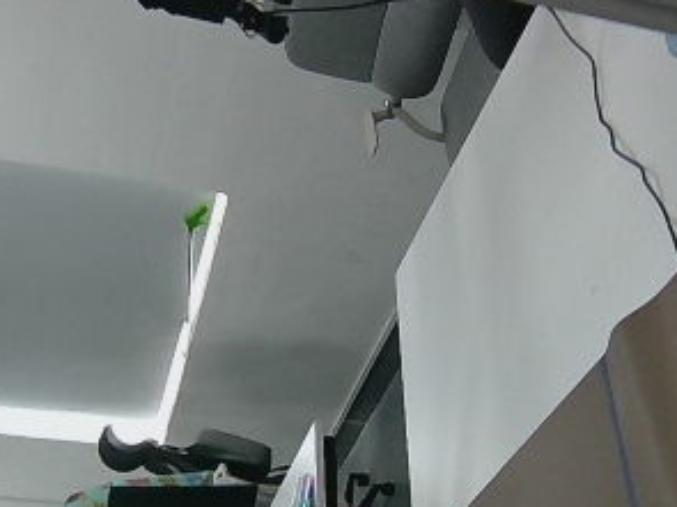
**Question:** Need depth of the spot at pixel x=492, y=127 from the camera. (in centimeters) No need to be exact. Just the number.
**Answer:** 160

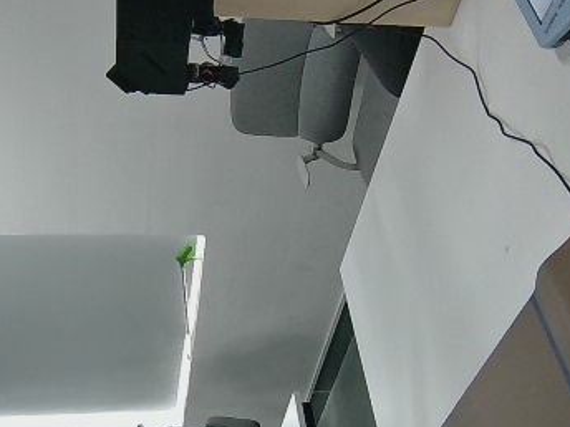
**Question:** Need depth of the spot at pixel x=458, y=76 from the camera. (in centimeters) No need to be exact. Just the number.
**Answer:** 128

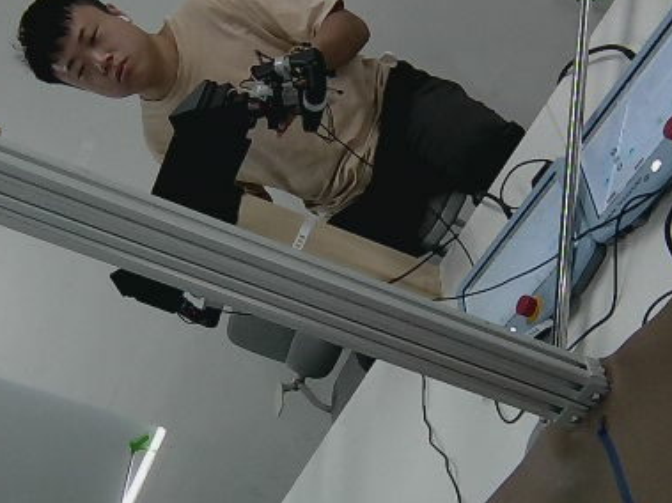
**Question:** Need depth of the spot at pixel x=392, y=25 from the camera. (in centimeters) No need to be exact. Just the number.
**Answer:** 251

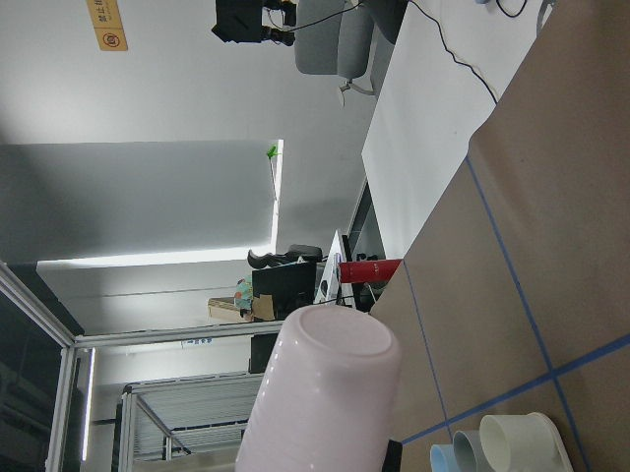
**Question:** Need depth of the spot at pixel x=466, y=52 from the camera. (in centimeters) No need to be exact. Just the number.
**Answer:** 101

